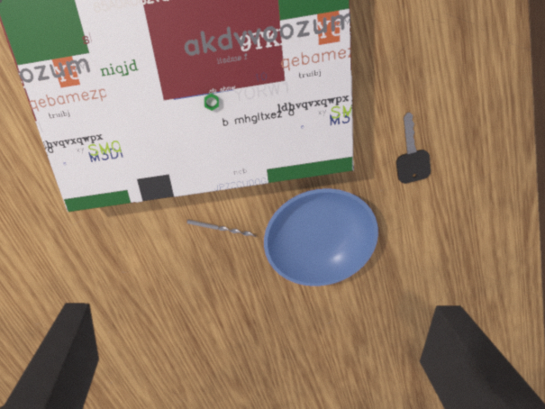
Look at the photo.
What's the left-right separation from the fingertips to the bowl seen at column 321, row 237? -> 7.8 centimetres to the right
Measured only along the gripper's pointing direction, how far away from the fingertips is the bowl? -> 23.6 centimetres
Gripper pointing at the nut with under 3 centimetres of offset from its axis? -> yes
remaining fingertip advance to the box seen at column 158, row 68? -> 20.0 centimetres
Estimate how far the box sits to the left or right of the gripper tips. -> 5.0 centimetres to the left
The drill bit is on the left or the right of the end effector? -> left
